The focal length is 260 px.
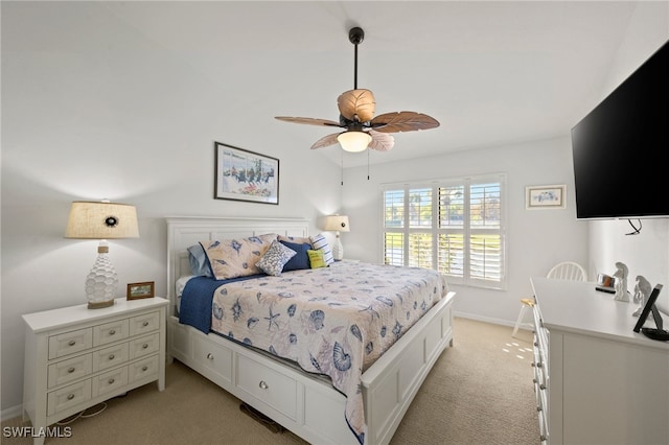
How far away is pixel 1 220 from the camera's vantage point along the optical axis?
1812mm

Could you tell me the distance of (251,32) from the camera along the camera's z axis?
2252 millimetres

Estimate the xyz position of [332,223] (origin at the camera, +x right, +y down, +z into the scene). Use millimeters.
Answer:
(-27, 9, 4445)

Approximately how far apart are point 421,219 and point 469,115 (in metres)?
1.76

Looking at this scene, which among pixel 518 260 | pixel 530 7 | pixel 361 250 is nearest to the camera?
pixel 530 7

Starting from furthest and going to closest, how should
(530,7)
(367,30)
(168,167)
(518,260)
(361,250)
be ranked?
(361,250) > (518,260) > (168,167) > (367,30) > (530,7)

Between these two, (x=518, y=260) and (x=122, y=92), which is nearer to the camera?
(x=122, y=92)

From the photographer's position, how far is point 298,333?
5.35 feet

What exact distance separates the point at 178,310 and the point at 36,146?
1.73 metres

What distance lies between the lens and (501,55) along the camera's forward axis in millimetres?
2168

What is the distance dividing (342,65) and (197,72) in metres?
1.67

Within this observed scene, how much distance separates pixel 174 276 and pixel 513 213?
13.8ft

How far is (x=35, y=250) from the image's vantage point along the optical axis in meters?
1.94

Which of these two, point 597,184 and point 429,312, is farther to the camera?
point 429,312

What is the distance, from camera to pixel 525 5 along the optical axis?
1.71 m

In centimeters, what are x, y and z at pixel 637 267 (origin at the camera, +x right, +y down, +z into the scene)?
(188, 28, 161)

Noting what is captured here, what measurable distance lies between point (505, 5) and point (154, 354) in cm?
362

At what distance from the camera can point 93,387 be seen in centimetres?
180

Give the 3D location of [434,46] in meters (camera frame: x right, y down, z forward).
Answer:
(0.83, -1.47, 2.17)

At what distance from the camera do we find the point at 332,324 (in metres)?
1.51

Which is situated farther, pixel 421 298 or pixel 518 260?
pixel 518 260

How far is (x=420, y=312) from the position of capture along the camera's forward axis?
2305mm

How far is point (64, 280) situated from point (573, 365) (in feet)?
10.8
